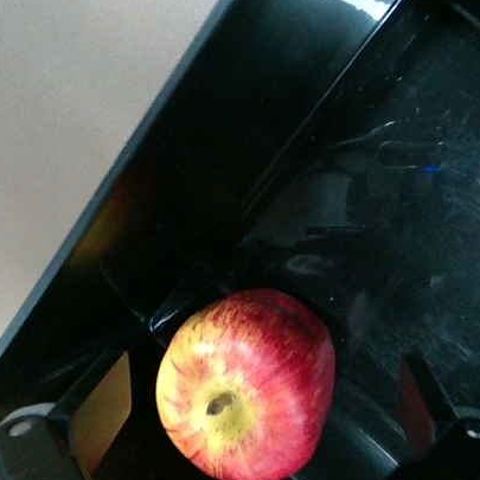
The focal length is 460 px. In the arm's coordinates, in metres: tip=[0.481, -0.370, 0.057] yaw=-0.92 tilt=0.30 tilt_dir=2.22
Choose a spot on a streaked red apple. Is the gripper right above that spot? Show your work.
Streaked red apple: at (245, 385)
Going straight down, the gripper lands at: (264, 380)
Offset right in the image ~ -0.008 m
Offset up in the image ~ -0.002 m
Image right, in the arm's axes = (cos(yaw), sin(yaw)) = (cos(-0.92), sin(-0.92)) = (0.606, -0.796)
Image up, in the arm's axes = (-sin(yaw), cos(yaw)) = (0.796, 0.606)
Move = offset right * image right + offset up * image up = -0.008 * (0.606, -0.796) + (-0.002) * (0.796, 0.606) = (-0.006, 0.005) m
Goal = tip + move = (0.481, -0.370) + (-0.006, 0.005) = (0.475, -0.365) m
Length of the move = sqrt((-0.006)**2 + 0.005**2) = 0.008 m
Lined up (within 0.02 m)? 0.008 < 0.02, so yes
